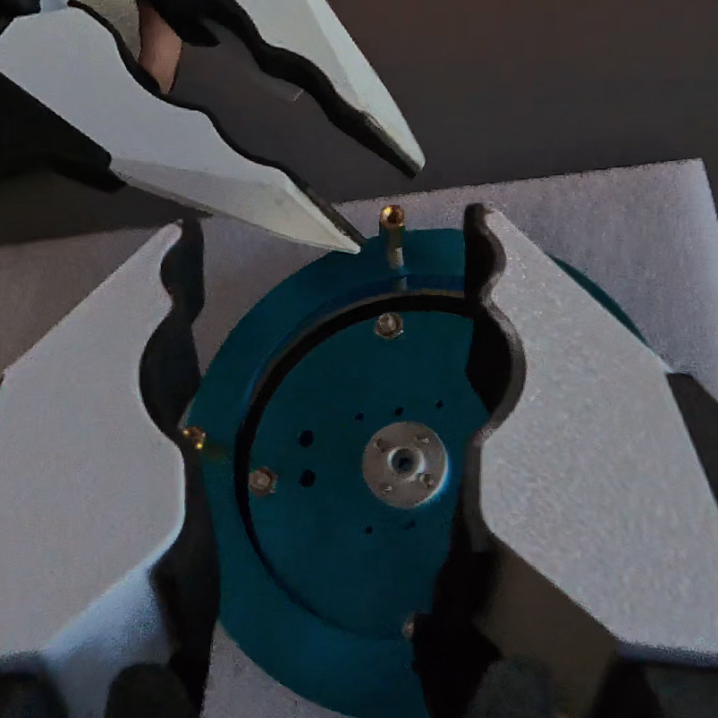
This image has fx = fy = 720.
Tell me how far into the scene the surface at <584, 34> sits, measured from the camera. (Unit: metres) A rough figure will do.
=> 0.24 metres
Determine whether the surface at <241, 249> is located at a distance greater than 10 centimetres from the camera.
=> yes
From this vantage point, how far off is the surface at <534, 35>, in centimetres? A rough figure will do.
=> 25 centimetres
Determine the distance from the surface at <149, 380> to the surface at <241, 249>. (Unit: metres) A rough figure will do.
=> 0.15 metres
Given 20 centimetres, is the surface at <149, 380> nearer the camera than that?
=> yes
